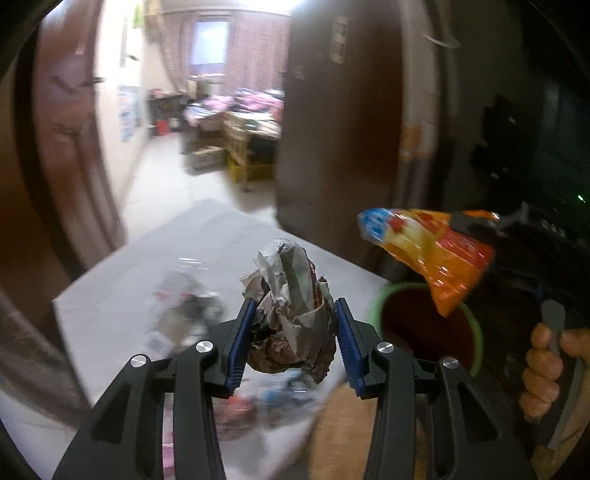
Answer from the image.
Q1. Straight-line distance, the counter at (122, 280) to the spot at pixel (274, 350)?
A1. Roughly 43.4 centimeters.

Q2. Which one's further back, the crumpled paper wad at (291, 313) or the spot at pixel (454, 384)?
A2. The crumpled paper wad at (291, 313).

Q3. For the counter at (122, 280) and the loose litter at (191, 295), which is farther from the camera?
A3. The counter.

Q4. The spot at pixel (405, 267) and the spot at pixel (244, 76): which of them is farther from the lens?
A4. The spot at pixel (244, 76).

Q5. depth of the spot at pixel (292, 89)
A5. Roughly 79.1 centimeters.

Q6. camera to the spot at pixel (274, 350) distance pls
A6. Roughly 9.7 centimeters.

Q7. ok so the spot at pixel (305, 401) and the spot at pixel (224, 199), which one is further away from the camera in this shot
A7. The spot at pixel (224, 199).

